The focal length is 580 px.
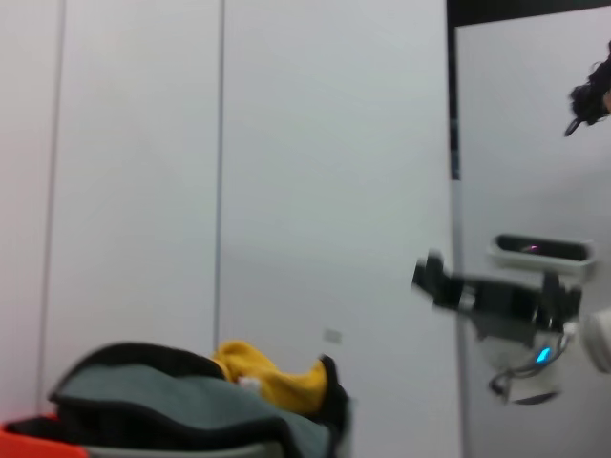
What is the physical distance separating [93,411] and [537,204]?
1.244 m

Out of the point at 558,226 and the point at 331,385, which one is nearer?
the point at 331,385

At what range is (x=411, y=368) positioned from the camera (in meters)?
0.924

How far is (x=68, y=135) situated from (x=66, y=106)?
1.17 inches

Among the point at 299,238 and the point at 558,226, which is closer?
the point at 299,238

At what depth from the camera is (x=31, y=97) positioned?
1.855 feet

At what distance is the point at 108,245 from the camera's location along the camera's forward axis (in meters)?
0.678

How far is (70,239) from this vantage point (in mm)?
616

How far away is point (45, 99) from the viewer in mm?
584

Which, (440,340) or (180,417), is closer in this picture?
(180,417)

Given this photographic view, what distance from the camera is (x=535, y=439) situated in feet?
4.573

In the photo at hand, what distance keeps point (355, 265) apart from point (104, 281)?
1.366ft

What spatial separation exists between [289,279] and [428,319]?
0.231 metres

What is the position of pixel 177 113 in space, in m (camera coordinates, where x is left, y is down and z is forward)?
(0.173, -0.169, 0.827)

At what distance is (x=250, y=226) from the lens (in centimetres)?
96.8

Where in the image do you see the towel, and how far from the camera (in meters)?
(182, 405), 0.502 meters

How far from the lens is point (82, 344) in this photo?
24.83 inches

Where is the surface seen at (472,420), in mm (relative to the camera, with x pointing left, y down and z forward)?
(-419, 459, 1424)
